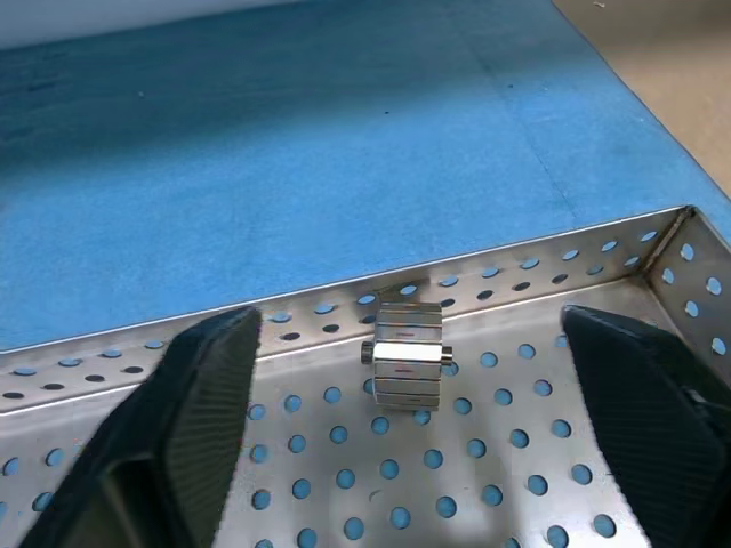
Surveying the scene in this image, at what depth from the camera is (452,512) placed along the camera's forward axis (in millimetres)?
149

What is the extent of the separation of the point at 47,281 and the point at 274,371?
0.117m

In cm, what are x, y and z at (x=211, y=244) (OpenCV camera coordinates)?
(-7.1, -1.4, 21.5)

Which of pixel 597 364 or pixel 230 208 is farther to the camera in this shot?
pixel 230 208

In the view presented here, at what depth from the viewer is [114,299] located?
0.199m

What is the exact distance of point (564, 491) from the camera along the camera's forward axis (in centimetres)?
14.9

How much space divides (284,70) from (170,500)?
27.9 cm

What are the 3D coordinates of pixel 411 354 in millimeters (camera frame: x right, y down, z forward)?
(17, 26, 147)

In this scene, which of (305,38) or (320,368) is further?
(305,38)

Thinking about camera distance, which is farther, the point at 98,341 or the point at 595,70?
the point at 595,70

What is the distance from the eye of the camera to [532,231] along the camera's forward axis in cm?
20.9

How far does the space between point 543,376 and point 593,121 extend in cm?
15.0

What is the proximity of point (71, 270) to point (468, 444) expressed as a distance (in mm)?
190

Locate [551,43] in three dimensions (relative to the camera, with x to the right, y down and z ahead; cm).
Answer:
(11.7, -14.1, 27.3)

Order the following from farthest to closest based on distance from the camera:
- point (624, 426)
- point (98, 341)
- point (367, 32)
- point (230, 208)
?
point (367, 32)
point (230, 208)
point (98, 341)
point (624, 426)

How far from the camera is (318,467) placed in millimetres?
159

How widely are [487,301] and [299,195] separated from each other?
10.7 cm

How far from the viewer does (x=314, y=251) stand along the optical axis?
0.212 meters

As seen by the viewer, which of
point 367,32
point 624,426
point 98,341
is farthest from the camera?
point 367,32

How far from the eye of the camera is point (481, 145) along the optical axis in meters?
0.240

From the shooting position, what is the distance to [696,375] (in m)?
0.065

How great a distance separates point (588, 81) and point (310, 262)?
19.2 cm

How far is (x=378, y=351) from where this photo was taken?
150 millimetres
